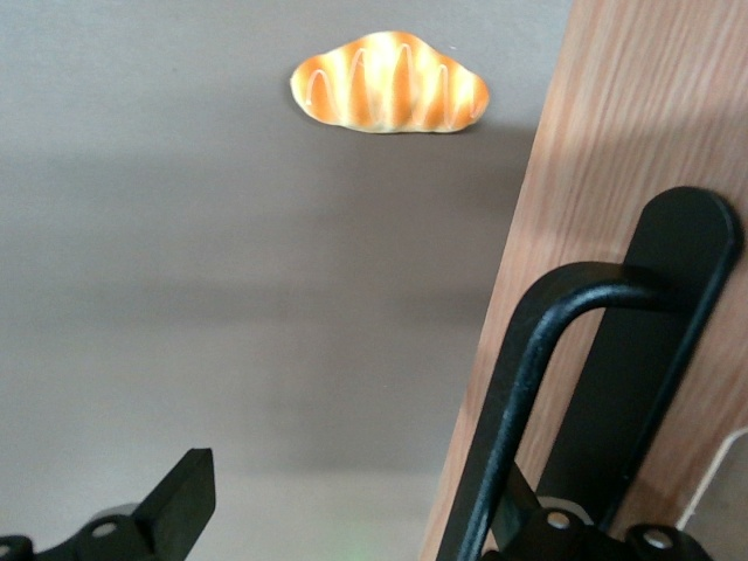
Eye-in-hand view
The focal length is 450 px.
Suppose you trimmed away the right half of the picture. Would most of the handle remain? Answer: no
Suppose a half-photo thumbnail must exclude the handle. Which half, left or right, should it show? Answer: left
